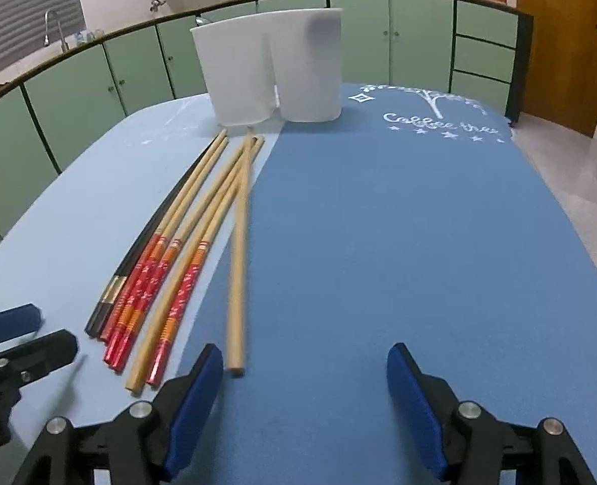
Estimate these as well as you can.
<question>Is the surface at <137, 219> farther from the camera than the surface at <332, 297>? Reply YES or NO.</question>
<answer>YES</answer>
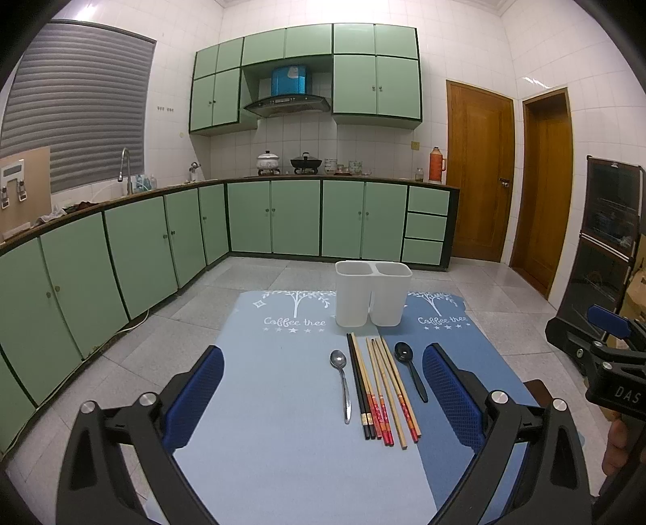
<question>Is the surface at <211, 288> farther from the camera than the surface at <413, 162>? Reply YES or NO.</question>
<answer>NO</answer>
